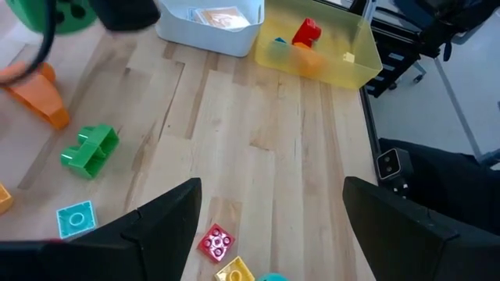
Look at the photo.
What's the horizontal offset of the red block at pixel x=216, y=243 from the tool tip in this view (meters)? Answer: left: 0.053 meters
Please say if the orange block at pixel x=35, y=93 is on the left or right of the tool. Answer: left
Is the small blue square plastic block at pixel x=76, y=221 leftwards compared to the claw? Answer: yep
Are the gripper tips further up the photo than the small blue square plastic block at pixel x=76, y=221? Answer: yep
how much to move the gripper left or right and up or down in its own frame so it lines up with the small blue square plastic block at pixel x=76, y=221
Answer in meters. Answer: left: 0.197 meters, down: 0.115 meters
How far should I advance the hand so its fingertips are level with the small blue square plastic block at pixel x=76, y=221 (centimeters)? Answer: 12.5 centimeters
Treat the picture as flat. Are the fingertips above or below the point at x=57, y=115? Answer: below
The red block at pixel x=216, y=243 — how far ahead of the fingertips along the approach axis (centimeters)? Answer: 14.1 centimeters
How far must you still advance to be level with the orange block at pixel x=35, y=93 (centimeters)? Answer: 22.0 centimeters
